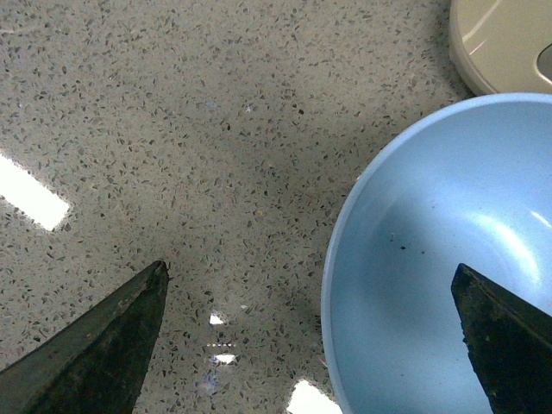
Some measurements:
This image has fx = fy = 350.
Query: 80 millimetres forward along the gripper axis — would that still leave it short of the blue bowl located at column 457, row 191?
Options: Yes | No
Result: No
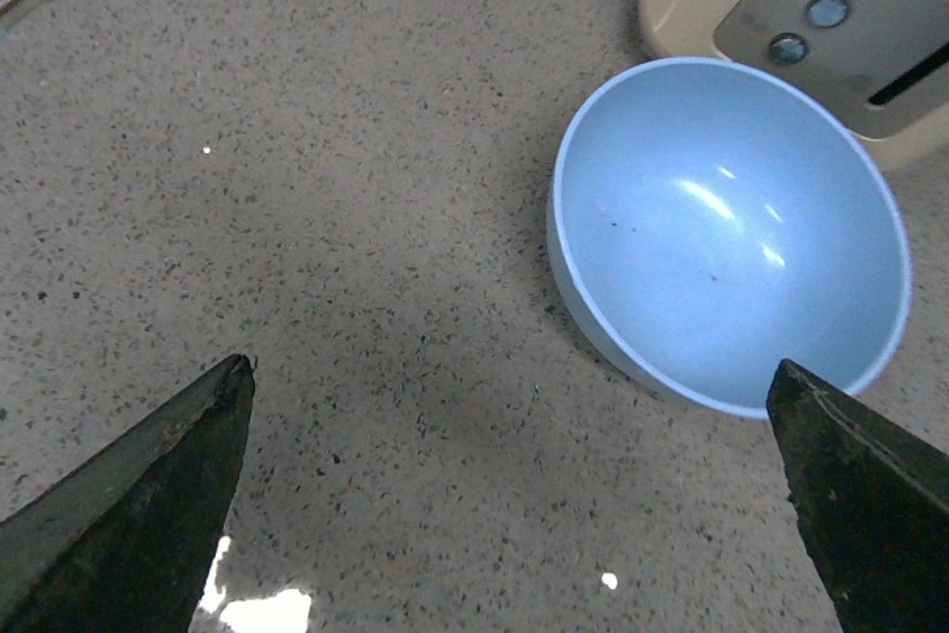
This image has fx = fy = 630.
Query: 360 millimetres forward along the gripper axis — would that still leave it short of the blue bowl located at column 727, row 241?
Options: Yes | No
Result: No
